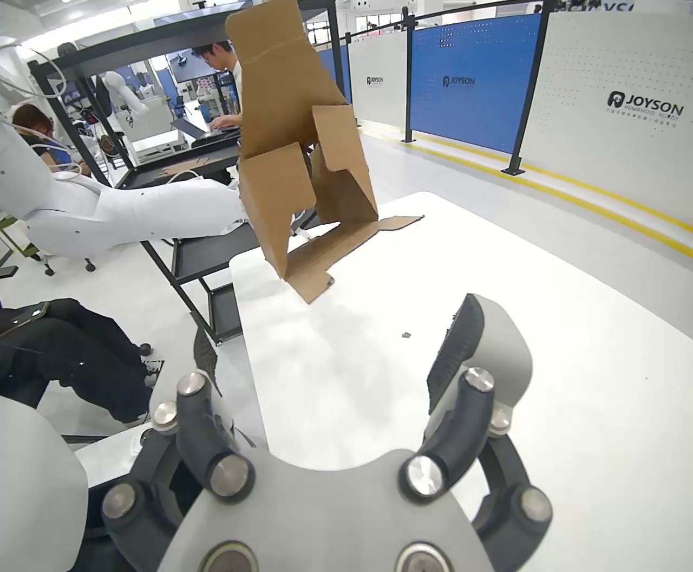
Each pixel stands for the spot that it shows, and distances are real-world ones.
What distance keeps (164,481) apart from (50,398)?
1.599 meters

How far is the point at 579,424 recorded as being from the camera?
28.1cm

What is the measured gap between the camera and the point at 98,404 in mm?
806

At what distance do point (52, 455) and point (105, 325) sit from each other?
71.0 centimetres

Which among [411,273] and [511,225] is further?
[511,225]

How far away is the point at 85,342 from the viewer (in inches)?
29.88

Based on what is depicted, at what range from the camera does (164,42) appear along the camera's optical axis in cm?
64.5

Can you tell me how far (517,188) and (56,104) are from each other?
2.480 m

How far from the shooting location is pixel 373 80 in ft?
9.643

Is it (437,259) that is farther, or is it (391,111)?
(391,111)

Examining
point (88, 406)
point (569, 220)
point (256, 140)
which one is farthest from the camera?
point (569, 220)

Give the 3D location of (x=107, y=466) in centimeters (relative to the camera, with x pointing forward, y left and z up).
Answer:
(54.9, 49.0, -39.9)

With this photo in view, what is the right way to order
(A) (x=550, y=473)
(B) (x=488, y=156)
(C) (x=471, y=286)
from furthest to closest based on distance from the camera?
1. (B) (x=488, y=156)
2. (C) (x=471, y=286)
3. (A) (x=550, y=473)

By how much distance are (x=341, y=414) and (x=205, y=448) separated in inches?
12.00

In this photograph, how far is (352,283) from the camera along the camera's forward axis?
0.519m

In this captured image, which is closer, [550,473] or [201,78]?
[550,473]

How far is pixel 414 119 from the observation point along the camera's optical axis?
2.691m

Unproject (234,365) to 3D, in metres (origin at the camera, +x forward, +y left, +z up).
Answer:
(1.023, 0.381, -0.322)

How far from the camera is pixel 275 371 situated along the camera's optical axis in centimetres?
40.1

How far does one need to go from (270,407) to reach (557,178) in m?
2.434

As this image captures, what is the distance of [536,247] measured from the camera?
1.683 ft

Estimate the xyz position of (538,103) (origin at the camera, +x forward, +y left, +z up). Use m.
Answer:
(1.644, -1.433, 1.241)

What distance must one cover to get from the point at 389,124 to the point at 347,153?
3.456 meters
